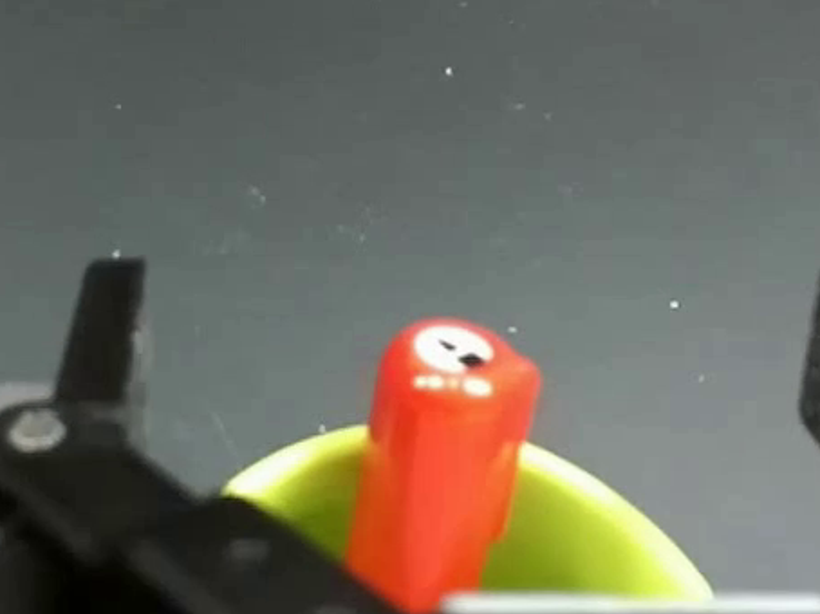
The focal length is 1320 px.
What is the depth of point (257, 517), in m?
0.097
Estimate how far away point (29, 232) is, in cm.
28.4
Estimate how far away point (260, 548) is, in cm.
9.4
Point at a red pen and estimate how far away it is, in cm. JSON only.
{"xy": [457, 385], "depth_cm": 15.6}
